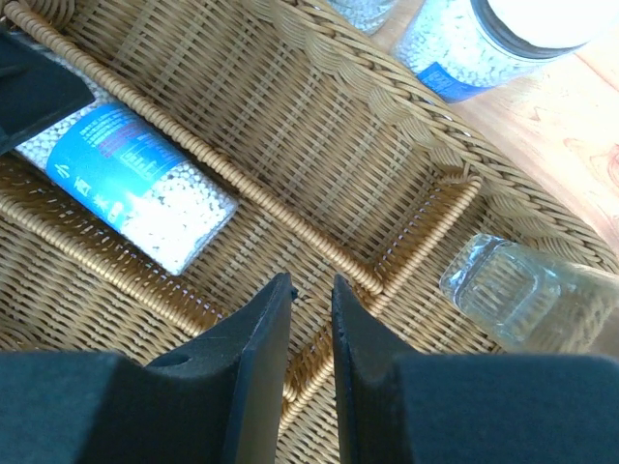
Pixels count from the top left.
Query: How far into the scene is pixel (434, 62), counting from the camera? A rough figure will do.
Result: 0.20 meters.
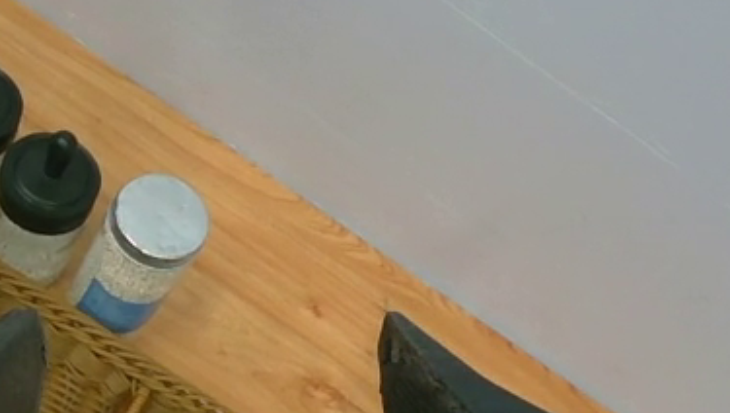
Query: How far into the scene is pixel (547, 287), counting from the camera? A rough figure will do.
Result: 0.70 meters.
